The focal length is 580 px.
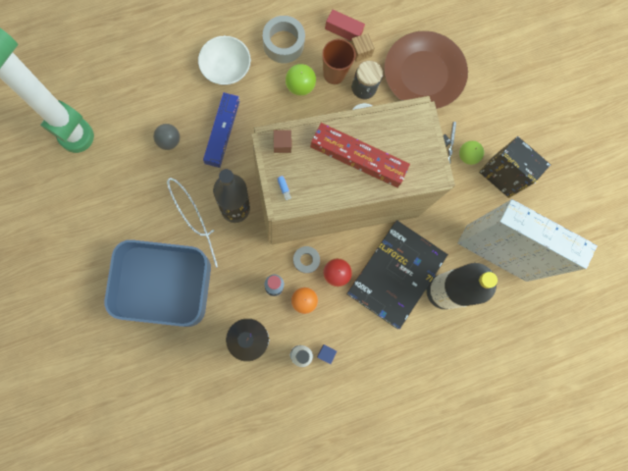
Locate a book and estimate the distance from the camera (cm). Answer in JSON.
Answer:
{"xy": [397, 275], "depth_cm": 144.6}

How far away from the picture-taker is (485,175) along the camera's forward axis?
4.985 feet

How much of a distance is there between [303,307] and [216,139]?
1.553 ft

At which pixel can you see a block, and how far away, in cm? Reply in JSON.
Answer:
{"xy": [327, 354], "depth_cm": 139.1}

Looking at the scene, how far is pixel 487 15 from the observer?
1614 millimetres

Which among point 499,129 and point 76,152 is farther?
point 499,129

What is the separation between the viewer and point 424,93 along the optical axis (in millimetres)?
1557

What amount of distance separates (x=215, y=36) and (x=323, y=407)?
39.27 inches

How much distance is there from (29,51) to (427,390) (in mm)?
1339

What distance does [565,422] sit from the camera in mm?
1439

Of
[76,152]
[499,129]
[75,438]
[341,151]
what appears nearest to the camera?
[341,151]

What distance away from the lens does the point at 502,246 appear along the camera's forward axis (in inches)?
53.00

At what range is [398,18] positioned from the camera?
5.229ft

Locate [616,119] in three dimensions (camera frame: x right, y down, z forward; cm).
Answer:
(80.1, -30.8, 158.7)

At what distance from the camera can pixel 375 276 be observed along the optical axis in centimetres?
144.1

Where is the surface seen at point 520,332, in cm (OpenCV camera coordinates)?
(51.0, 23.9, 146.9)

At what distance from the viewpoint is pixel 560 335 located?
147.5 cm

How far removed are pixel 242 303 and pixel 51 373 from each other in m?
0.49
